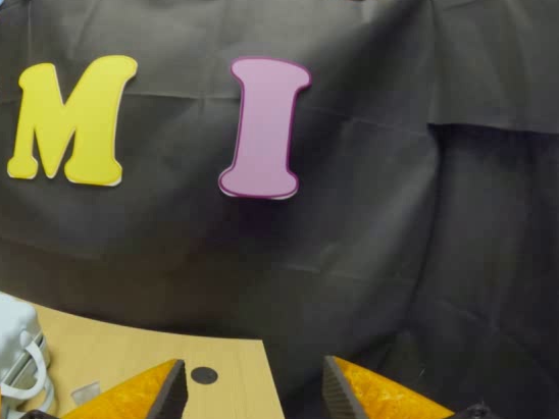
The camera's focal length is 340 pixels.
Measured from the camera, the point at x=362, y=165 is sixty-nine centimetres away.
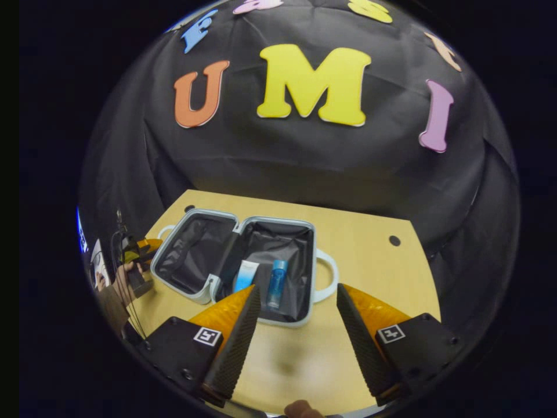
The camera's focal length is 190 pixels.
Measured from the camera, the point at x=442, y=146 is forty-one centimetres away.
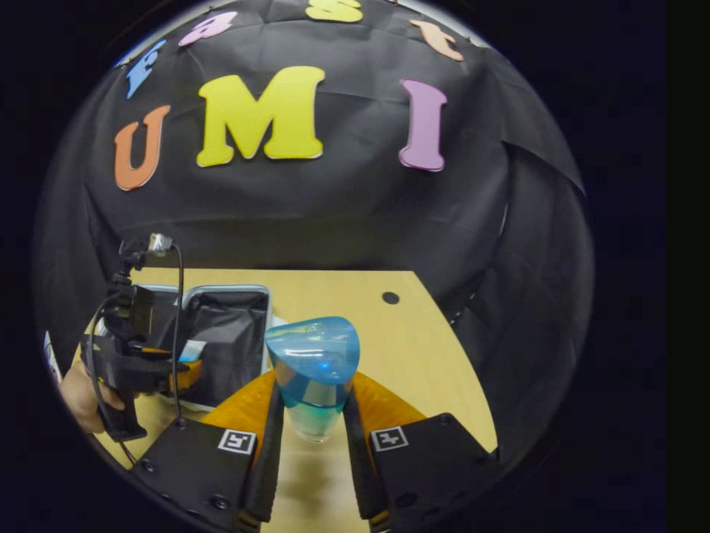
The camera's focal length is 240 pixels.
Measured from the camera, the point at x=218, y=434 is five centimetres away.
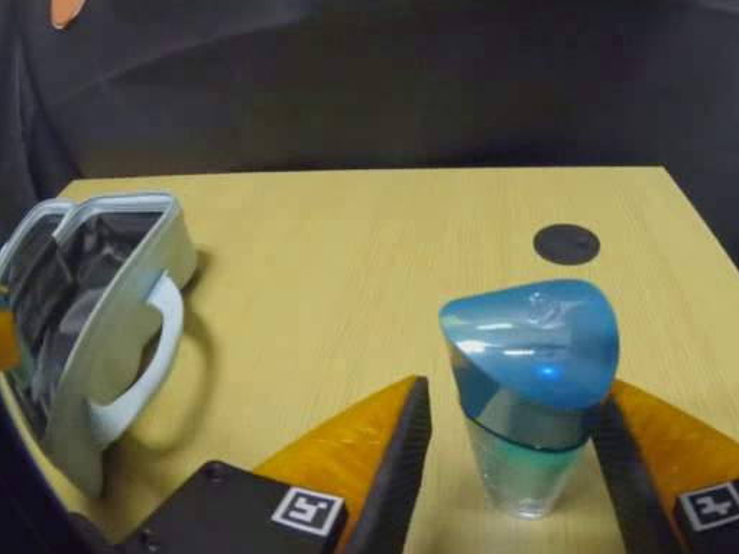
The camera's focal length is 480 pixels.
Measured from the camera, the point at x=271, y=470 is eleven centimetres away.
